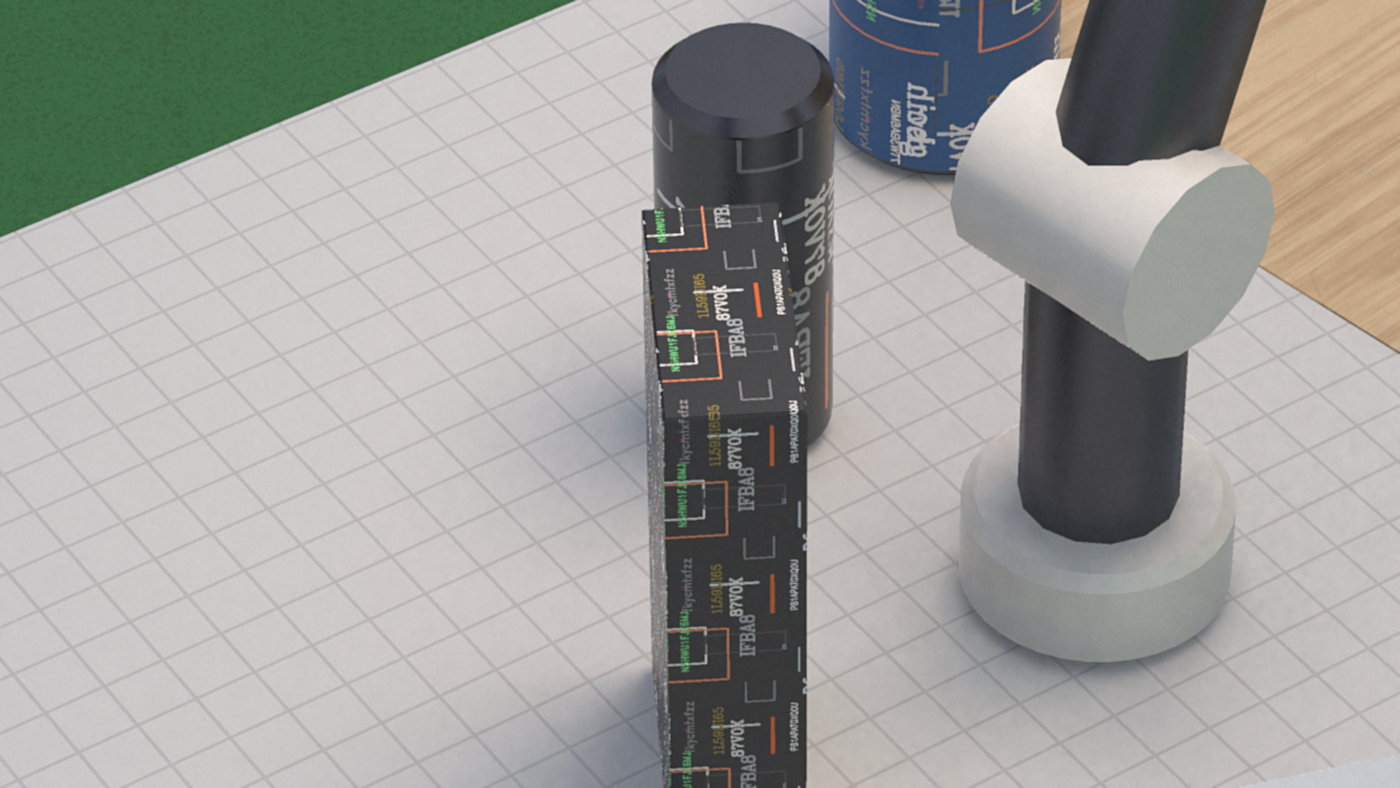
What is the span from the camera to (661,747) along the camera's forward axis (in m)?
1.59

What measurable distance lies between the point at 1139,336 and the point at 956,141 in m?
0.25

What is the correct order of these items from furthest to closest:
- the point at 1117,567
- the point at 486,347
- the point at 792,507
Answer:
the point at 486,347 → the point at 1117,567 → the point at 792,507

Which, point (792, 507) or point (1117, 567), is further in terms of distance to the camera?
point (1117, 567)

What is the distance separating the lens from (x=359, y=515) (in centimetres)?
168.0

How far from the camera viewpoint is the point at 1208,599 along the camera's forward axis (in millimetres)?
1628

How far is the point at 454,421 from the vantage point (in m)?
1.71

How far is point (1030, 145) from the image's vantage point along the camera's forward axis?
1.55m

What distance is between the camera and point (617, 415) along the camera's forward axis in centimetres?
171.3

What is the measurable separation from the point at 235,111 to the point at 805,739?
4.800 ft

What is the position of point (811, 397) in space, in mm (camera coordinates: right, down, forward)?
(33, 1, 1683)

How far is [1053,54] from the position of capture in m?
1.79

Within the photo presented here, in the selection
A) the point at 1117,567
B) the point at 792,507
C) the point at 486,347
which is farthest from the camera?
the point at 486,347

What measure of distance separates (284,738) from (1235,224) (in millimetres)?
310

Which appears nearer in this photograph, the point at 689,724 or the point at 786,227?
the point at 689,724

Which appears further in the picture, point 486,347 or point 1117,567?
point 486,347

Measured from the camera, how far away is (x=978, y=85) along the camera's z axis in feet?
5.80

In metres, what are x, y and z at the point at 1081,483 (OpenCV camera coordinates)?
(0.109, 0.026, 1.601)

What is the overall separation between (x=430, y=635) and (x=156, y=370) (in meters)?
0.15

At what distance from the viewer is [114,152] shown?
2.92 metres

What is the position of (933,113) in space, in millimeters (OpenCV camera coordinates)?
(74, -89, 1775)

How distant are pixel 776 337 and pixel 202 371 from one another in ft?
1.01

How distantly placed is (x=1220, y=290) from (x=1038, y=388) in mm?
64
